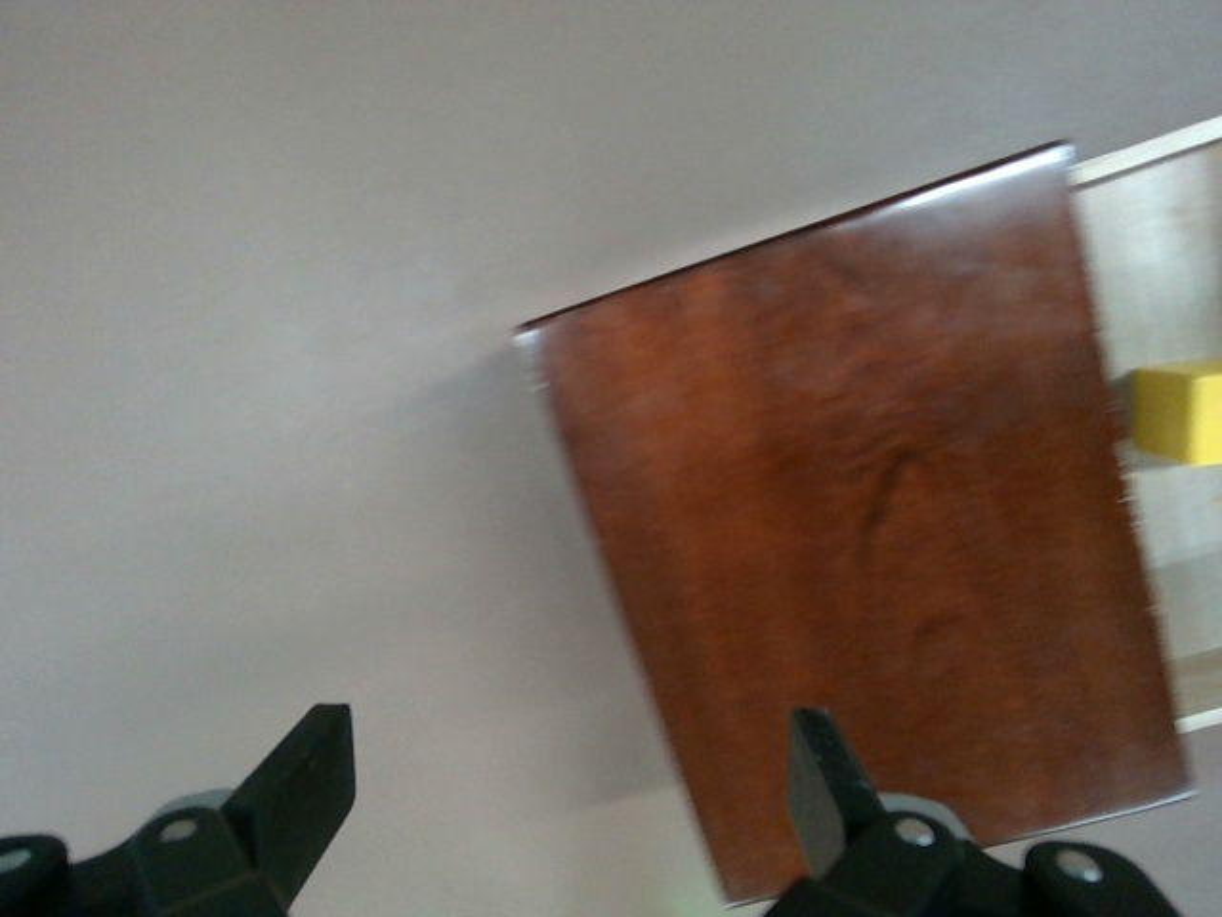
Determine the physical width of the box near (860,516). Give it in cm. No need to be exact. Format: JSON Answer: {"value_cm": 25}
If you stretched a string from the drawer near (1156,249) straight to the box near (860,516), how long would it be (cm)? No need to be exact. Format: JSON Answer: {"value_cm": 36}
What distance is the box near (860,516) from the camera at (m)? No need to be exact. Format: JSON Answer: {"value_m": 0.36}
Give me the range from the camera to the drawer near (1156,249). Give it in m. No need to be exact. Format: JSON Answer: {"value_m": 0.53}
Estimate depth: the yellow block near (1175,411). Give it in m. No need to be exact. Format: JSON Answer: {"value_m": 0.51}
